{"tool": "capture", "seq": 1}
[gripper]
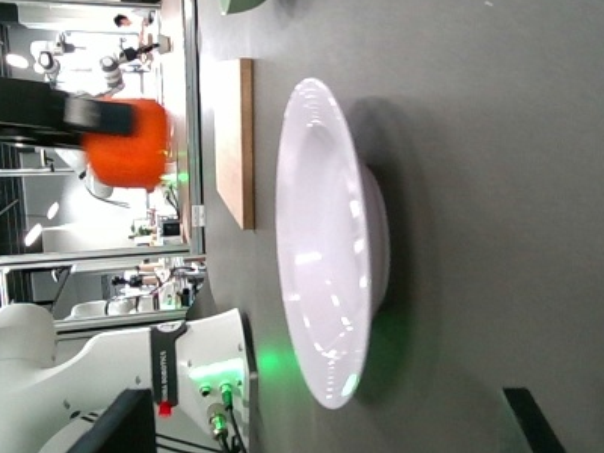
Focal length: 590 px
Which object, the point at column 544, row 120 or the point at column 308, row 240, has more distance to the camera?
the point at column 308, row 240
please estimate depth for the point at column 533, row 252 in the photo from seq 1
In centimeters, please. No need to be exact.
22 centimetres
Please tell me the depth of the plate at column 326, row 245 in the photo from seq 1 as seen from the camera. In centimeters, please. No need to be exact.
45 centimetres
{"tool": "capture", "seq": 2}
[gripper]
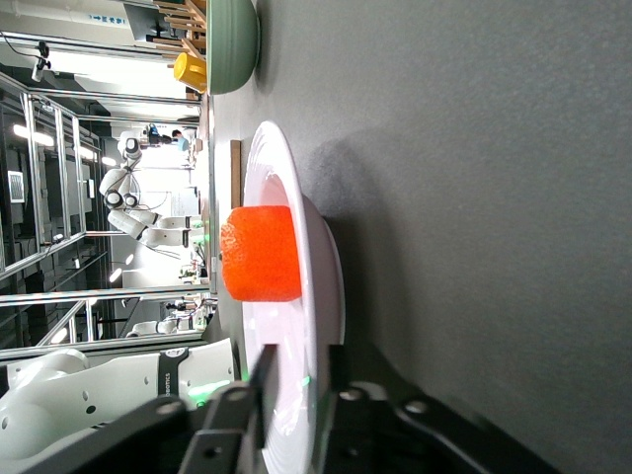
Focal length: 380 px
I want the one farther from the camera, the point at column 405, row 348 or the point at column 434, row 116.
the point at column 405, row 348
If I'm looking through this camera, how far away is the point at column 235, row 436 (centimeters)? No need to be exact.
9 centimetres
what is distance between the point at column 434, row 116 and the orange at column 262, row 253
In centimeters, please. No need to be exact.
12 centimetres
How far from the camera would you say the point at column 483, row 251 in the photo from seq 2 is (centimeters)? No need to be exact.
11 centimetres
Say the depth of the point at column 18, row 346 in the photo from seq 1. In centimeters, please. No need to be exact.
88 centimetres
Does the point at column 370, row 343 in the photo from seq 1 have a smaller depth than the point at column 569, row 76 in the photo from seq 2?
nope
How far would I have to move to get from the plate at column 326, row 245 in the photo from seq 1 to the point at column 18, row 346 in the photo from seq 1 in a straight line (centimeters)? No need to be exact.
62 centimetres
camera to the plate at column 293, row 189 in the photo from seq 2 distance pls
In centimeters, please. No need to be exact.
16 centimetres
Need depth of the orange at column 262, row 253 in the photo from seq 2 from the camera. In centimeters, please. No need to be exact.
21 centimetres
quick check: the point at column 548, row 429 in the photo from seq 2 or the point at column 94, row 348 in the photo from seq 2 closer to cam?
the point at column 548, row 429 in the photo from seq 2
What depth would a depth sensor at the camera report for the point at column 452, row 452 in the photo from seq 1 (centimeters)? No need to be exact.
29 centimetres
